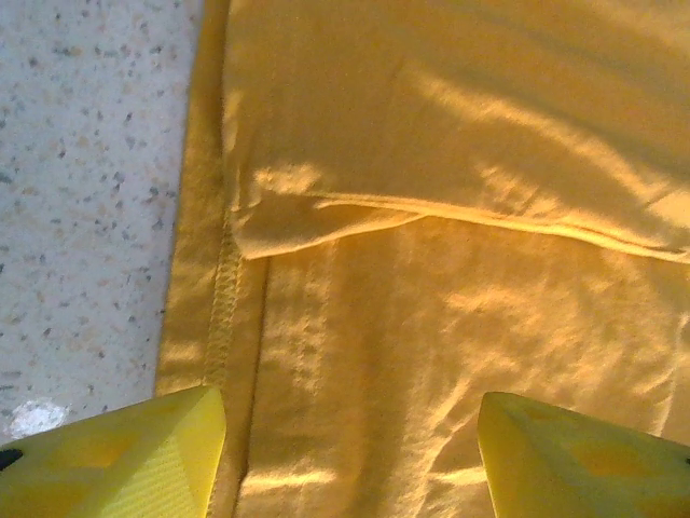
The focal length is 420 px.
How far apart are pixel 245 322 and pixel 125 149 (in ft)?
0.21

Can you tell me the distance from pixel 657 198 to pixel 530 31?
0.269ft

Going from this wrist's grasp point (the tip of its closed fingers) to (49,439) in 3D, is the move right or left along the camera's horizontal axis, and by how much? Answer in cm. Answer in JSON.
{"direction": "left", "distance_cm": 4.9}

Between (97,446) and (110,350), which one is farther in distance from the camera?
(110,350)

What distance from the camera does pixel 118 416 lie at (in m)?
0.08

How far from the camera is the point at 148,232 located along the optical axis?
126 mm

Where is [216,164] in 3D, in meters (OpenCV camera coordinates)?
(-0.039, -0.029, 0.128)

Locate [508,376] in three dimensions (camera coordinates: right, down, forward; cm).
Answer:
(6.6, 4.7, 16.8)

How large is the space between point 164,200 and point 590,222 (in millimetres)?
148

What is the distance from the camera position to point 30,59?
112 millimetres

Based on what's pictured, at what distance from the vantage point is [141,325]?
128 millimetres

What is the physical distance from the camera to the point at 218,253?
0.13 meters

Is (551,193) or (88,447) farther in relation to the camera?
(551,193)

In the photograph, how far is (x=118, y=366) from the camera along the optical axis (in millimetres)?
128

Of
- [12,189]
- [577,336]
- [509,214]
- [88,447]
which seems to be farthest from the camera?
[577,336]

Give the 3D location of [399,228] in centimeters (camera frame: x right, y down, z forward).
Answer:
(1.9, -1.1, 14.7)

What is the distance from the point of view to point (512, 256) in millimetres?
163

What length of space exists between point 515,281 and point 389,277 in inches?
2.12

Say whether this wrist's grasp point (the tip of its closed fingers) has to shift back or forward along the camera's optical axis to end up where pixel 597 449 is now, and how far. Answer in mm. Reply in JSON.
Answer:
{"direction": "back", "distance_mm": 23}

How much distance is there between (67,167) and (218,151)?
42mm

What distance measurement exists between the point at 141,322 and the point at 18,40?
8.3 cm

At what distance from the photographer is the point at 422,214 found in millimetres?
142

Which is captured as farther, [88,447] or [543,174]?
[543,174]

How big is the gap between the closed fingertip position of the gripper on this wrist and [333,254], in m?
0.06

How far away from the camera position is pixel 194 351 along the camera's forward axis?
0.436 feet

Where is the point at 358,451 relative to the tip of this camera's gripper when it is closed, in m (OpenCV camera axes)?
(0.004, 0.035, 0.058)

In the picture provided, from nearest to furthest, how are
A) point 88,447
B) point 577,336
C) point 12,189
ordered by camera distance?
point 88,447
point 12,189
point 577,336
